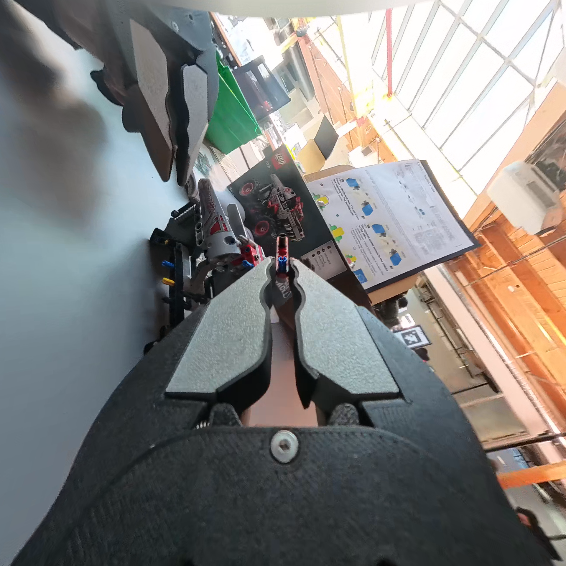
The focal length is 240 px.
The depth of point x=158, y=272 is 21.7 cm.
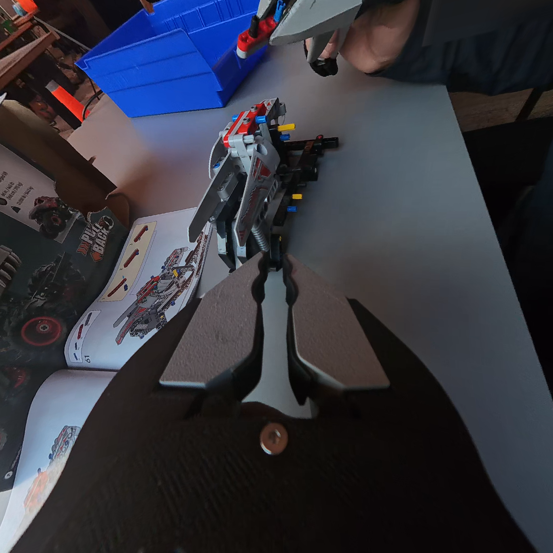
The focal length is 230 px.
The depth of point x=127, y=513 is 4.0 cm.
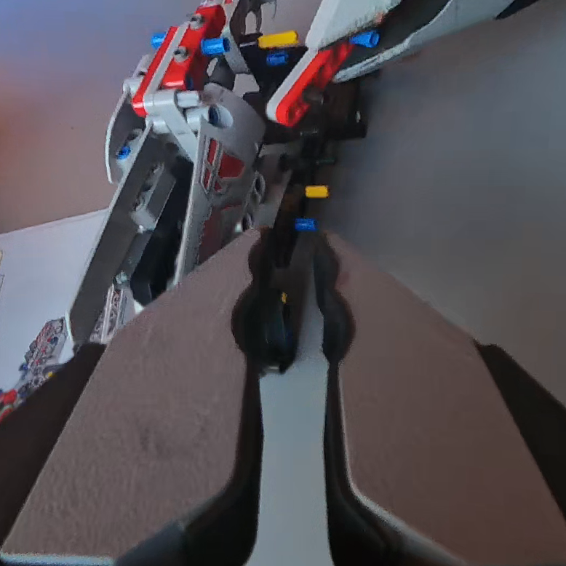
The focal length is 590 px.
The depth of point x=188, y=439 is 7.9 cm.
